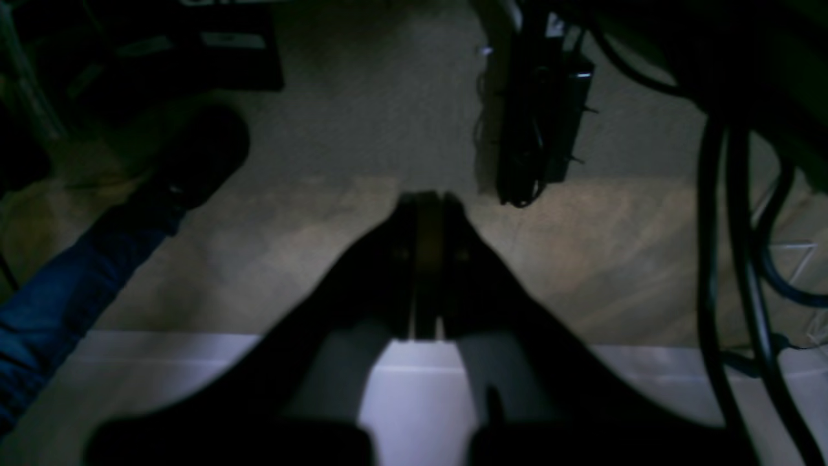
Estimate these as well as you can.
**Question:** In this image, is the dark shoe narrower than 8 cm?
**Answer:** No.

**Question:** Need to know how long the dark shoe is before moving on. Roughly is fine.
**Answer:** 20 cm.

